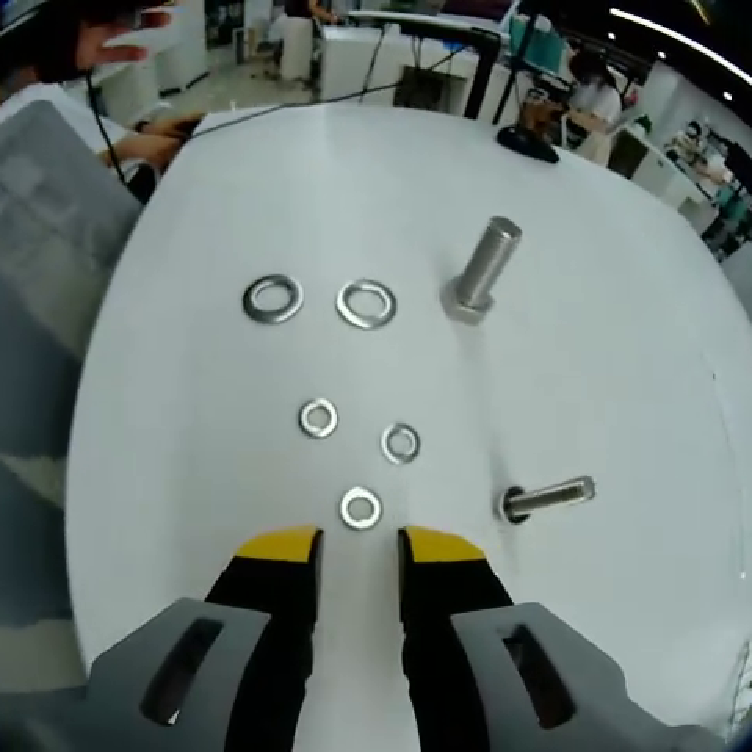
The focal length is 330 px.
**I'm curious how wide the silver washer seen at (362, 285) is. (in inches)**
approx. 1.3 inches

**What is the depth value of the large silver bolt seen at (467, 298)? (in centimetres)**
approx. 17.8 centimetres

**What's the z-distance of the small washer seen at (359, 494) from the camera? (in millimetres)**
approx. 142 millimetres

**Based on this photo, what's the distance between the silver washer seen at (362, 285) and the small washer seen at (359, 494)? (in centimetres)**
approx. 11.9 centimetres

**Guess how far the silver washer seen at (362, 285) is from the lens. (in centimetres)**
approx. 19.4 centimetres

